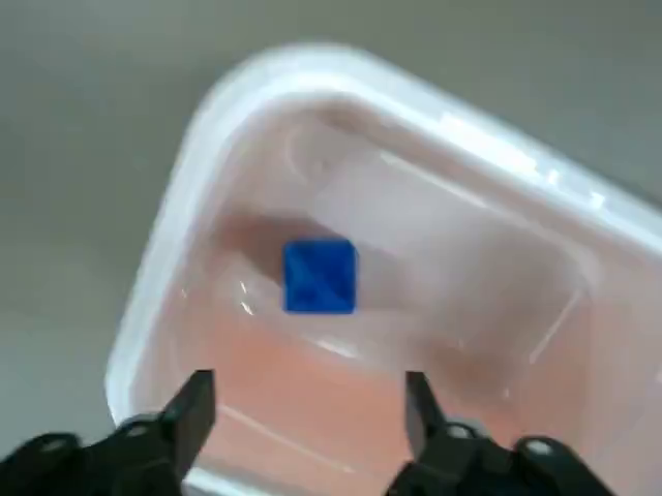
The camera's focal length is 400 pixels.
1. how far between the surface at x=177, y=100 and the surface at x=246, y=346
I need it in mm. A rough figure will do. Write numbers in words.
One hundred ninety-four millimetres.
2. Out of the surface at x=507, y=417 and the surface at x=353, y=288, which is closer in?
The surface at x=353, y=288.
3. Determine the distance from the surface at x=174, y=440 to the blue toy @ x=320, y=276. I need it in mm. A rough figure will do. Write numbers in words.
Two hundred four millimetres.
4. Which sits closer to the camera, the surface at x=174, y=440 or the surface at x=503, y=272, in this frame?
The surface at x=174, y=440.
